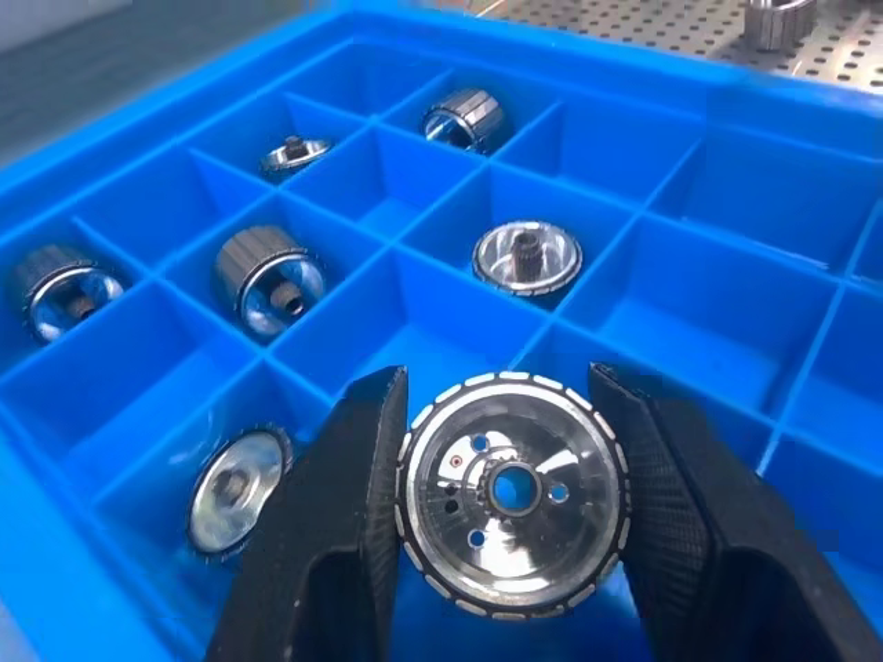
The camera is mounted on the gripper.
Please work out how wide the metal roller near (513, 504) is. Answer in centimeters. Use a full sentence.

The estimated width of the metal roller near (513, 504) is 3.7 cm.

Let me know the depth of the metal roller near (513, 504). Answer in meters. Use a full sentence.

The z-distance from the camera to the metal roller near (513, 504) is 0.088 m.

